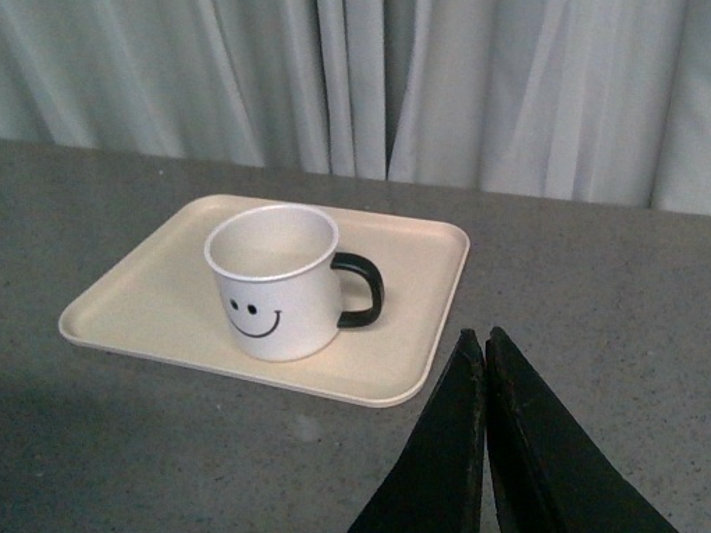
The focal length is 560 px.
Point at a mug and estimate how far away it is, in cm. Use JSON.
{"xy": [274, 284], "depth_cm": 35.7}
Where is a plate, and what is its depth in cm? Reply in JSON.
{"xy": [134, 299], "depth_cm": 47.8}
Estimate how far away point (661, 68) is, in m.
0.532
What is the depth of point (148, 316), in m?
0.460
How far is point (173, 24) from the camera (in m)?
0.623
